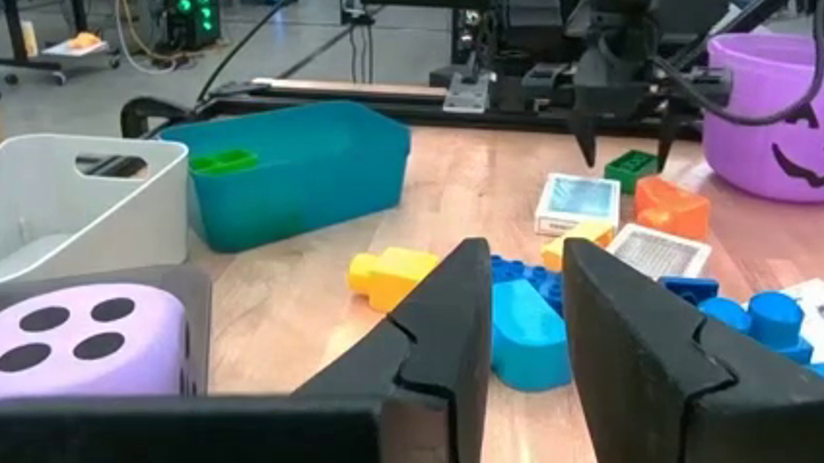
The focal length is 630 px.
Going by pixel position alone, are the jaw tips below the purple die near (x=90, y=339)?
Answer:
No.
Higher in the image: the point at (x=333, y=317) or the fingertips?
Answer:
The fingertips.
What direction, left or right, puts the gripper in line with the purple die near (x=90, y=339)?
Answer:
Left.
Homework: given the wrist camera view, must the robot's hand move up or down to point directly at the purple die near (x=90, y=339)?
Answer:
Down.
